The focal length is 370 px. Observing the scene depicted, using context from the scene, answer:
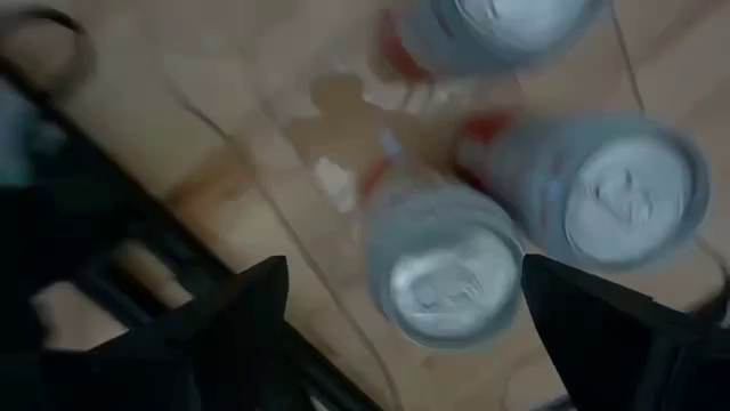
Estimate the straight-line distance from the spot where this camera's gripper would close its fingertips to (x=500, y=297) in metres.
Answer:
0.042

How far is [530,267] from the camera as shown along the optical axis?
0.102 m

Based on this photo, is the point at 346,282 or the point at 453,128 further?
the point at 346,282

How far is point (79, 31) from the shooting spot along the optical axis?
20.3 cm

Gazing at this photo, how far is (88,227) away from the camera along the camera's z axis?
20.3 cm

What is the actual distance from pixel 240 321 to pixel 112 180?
18.8 cm

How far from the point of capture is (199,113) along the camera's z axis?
22.4 centimetres

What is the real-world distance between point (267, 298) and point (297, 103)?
0.542 feet

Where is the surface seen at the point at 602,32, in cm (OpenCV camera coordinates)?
(15.4, -11.6, 23.9)

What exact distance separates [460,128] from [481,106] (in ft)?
0.065

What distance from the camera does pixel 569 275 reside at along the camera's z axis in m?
0.088

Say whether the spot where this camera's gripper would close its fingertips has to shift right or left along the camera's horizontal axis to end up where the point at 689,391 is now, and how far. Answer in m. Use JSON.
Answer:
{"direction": "right", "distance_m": 0.040}

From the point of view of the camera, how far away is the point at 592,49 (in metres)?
0.242

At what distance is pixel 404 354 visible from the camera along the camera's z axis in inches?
11.68

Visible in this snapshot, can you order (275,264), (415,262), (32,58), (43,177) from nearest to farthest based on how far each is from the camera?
(275,264) < (415,262) < (43,177) < (32,58)

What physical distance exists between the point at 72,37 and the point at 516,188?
0.810 ft

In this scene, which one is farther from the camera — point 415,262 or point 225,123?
point 225,123

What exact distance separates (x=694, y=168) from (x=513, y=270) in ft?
0.234

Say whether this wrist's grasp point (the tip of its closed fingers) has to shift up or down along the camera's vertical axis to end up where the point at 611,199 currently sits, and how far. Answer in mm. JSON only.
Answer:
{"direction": "up", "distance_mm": 22}

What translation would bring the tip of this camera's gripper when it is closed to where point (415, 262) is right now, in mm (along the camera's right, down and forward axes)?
(6, -1, 13)

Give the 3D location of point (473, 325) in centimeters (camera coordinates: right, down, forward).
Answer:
(3.8, 4.1, 13.0)

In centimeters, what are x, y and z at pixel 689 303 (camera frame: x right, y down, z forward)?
(27.7, 8.1, 31.4)

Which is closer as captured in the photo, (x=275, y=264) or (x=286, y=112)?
(x=275, y=264)

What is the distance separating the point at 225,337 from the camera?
72 millimetres

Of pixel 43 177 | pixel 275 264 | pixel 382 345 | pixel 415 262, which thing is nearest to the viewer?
pixel 275 264

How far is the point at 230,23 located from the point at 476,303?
0.658ft

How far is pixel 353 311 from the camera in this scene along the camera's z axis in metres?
0.279
